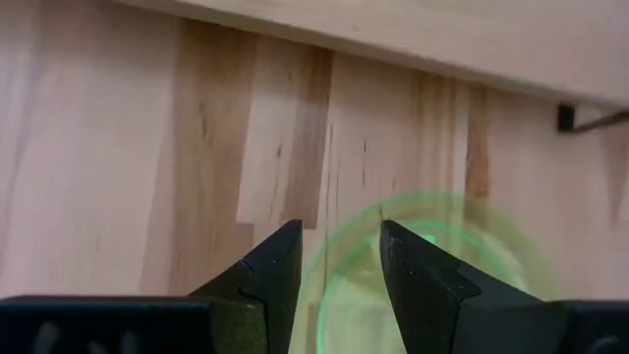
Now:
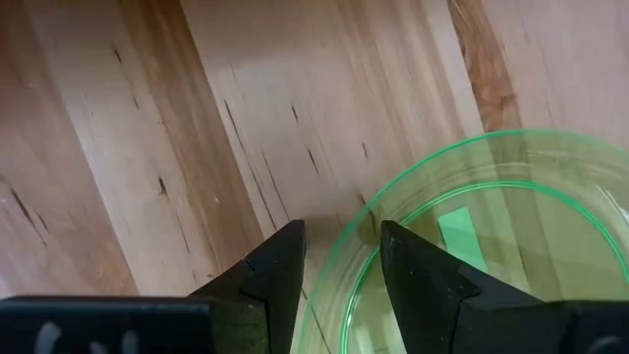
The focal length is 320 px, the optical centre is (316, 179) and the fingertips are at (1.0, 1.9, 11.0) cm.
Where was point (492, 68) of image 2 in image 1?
[480, 172]
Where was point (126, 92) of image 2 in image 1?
[283, 97]
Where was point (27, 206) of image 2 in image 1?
[208, 130]
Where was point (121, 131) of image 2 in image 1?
[273, 115]
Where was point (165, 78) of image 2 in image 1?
[308, 99]
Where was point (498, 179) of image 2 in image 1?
[462, 229]
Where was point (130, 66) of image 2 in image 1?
[293, 85]
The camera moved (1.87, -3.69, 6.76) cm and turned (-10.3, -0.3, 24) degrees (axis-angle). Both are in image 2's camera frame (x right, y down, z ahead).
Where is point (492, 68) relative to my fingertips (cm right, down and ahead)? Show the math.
Match in image 1: (480, 172)
Lens distortion: small
With the camera's turn undone = (480, 172) rotated by (10.3, 0.3, -24) degrees = (459, 45)
Shift in x = 459 - 492 = -33 px
Pixels from centre = 459 - 316 = 143 px
Depth = (focal length · move right - pixels from centre · move ahead) / shift = (320 · 1.87 - 143 · 6.76) / (-33) = (598.4 - 966.68) / (-33) = -368.28 / (-33) = 11.2 cm
Right of the camera = (x - centre x) · depth / focal length = (492 - 316) · 11.2 / 320 = 6.2 cm
Down from the camera = (y - centre y) · depth / focal length = (68 - 179) · 11.2 / 320 = -3.9 cm
Offset = (right, down, depth) - fingertips = (6.2, -3.9, 11.2) - (1.0, 1.9, 11.0) = (5.2, -5.8, 0.2) cm
Between the fingers? no
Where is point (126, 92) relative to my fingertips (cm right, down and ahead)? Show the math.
Match in image 1: (283, 97)
Lens distortion: small
With the camera's turn undone = (283, 97) rotated by (10.3, 0.3, -24) degrees = (238, 56)
Shift in x = 238 - 126 = 112 px
Pixels from centre = 238 - 316 = -78 px
Depth = (focal length · move right - pixels from centre · move ahead) / shift = (320 · 1.87 - (-78) · 6.76) / 112 = (598.4 - (-527.28)) / 112 = 1125.68 / 112 = 10.1 cm
Right of the camera = (x - centre x) · depth / focal length = (126 - 316) · 10.1 / 320 = -6.0 cm
Down from the camera = (y - centre y) · depth / focal length = (92 - 179) · 10.1 / 320 = -2.7 cm
Offset = (right, down, depth) - fingertips = (-6.0, -2.7, 10.1) - (1.0, 1.9, 11.0) = (-7.0, -4.6, -0.9) cm
Between the fingers? no
